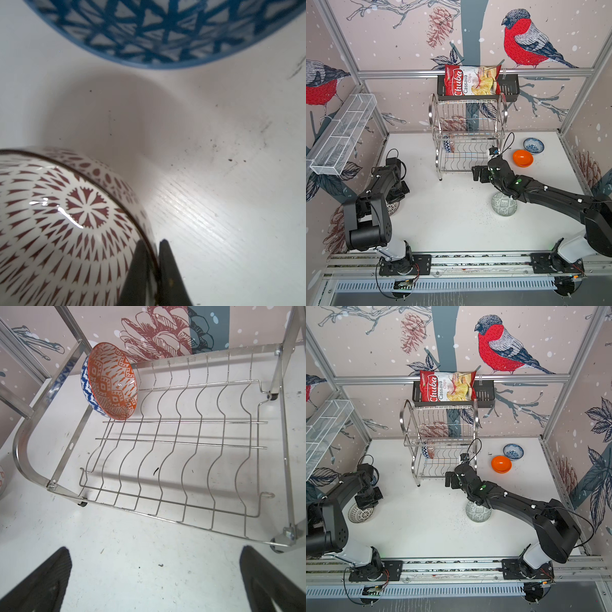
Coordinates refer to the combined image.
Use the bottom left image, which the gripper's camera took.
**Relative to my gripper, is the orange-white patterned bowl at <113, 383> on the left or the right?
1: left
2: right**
1

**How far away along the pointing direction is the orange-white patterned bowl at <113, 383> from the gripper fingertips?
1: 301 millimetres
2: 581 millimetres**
1

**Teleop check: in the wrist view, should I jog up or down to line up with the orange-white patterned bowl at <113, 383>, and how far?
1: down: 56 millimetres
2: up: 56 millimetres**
2

